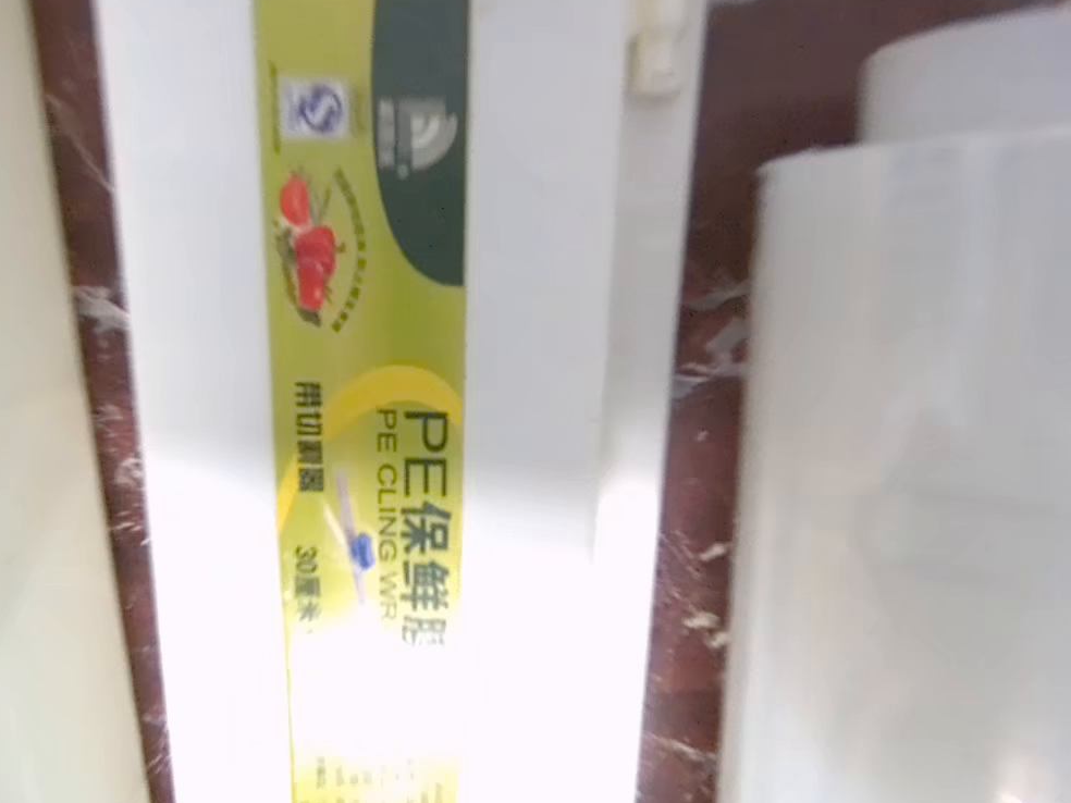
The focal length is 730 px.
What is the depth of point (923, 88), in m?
0.095
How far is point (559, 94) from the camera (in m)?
0.095
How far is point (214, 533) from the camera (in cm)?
11.4
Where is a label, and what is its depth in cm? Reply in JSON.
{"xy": [365, 40], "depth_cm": 9.4}
